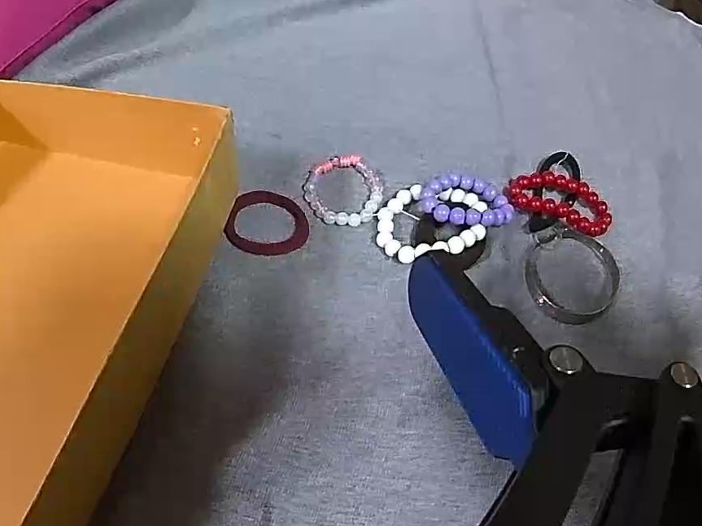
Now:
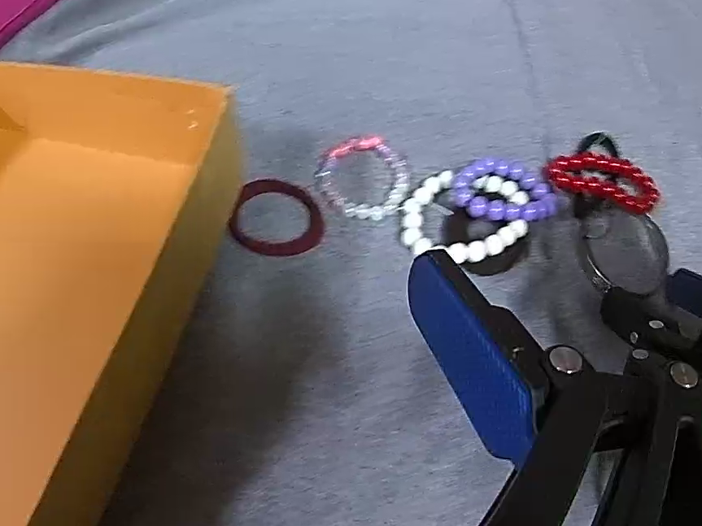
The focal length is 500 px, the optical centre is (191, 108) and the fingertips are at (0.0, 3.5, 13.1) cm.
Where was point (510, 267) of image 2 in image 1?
[470, 266]
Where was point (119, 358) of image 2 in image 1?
[121, 351]
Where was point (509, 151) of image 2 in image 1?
[473, 168]
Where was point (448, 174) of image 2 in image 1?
[418, 187]
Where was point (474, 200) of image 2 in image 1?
[439, 207]
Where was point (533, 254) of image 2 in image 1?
[492, 256]
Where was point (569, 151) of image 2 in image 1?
[530, 169]
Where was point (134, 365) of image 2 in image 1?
[133, 361]
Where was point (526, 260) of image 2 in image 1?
[486, 261]
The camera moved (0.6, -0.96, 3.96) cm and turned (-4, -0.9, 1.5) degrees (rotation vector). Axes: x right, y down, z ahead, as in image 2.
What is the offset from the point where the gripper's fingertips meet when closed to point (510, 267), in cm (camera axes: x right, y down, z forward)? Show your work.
Match in image 1: (470, 266)
Lens distortion: too large to triangulate
Depth ≈ 19.5 cm
Right of the camera ≈ 15.3 cm
Down from the camera ≈ 7.6 cm
Offset = (right, down, depth) − fingertips = (15.3, 7.6, 19.5) − (0.0, 3.5, 13.1) = (15.3, 4.1, 6.4) cm
Would the fingertips close on that exact spot? no
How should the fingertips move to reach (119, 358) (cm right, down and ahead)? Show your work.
Match in image 1: (121, 351)
Lens distortion: too large to triangulate
Depth ≈ 15.0 cm
Right of the camera ≈ -2.4 cm
Down from the camera ≈ 8.3 cm
Offset = (right, down, depth) − fingertips = (-2.4, 8.3, 15.0) − (0.0, 3.5, 13.1) = (-2.4, 4.8, 1.9) cm
Would the fingertips close on that exact spot? no
